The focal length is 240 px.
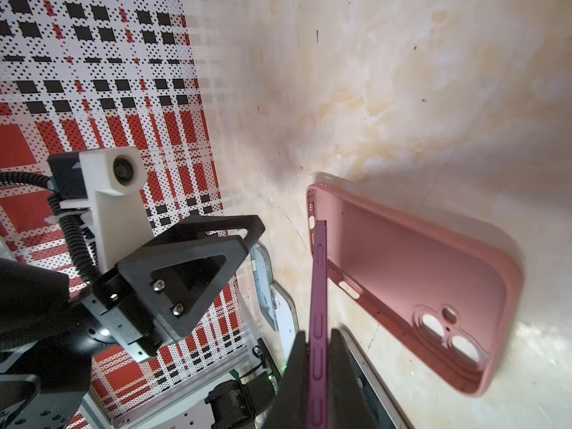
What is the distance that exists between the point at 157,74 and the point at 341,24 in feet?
1.737

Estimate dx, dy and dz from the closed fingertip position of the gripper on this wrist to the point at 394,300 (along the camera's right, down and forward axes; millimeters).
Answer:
(62, 4, 58)

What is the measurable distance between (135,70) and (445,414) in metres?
0.673

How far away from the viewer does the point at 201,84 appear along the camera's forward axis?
49.1 cm

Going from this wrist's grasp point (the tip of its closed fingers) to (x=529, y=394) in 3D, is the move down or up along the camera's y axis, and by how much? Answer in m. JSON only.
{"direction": "down", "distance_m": 0.025}

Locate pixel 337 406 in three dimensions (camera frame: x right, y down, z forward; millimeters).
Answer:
(14, 46, 62)

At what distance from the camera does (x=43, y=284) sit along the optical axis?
0.205 meters

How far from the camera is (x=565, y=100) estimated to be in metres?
0.064

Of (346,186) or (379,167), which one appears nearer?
(379,167)

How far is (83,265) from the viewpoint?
0.613ft

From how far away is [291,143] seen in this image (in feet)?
0.736

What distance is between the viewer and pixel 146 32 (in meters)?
0.505

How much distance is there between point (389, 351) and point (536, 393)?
9.0 centimetres

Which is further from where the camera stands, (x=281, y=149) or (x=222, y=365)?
(x=222, y=365)

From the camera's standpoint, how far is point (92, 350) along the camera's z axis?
0.232 m

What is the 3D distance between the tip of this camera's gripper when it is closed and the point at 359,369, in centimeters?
14.5

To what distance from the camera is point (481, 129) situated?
8.6cm

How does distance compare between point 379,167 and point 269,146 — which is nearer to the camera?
point 379,167

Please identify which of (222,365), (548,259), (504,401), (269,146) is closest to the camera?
(548,259)

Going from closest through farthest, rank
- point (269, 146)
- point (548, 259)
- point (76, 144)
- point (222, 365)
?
point (548, 259), point (269, 146), point (76, 144), point (222, 365)

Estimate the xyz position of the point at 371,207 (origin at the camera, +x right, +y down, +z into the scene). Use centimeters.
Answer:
(5.5, -0.4, 14.7)

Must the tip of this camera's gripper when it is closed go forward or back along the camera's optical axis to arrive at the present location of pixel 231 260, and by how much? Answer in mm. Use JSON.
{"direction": "forward", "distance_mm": 82}

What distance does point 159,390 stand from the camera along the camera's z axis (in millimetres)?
804

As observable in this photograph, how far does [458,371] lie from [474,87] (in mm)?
132

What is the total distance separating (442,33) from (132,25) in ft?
1.978

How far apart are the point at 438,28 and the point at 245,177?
1.053ft

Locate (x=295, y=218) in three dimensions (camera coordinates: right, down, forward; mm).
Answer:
(12, 4, 258)
